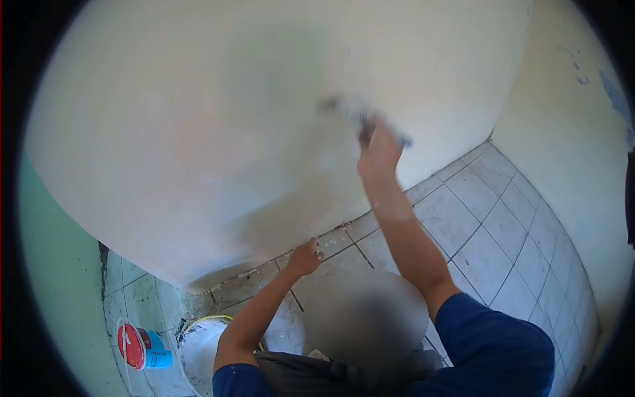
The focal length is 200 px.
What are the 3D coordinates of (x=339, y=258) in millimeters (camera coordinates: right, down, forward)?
(32, 243, 769)

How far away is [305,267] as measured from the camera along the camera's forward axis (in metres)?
0.45

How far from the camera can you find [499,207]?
35.61 inches

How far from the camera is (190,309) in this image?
0.57 m

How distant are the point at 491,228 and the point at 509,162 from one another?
0.84m

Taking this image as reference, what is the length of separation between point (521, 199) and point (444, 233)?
2.661ft

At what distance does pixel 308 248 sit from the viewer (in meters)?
0.52

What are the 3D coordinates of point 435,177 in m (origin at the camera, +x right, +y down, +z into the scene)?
(0.577, -0.107, 1.027)

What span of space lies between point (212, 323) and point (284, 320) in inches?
10.42

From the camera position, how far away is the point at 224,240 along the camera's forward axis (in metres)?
0.52

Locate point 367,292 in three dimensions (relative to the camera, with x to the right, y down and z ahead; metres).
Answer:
(0.103, 0.272, 0.529)

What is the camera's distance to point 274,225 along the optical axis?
1.973 feet

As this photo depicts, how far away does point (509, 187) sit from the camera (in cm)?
100.4

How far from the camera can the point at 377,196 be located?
0.29 metres

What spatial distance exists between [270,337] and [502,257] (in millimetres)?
1090

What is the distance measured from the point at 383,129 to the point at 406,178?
2.168 ft

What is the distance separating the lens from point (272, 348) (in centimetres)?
52.7

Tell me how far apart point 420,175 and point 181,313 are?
126.4 centimetres
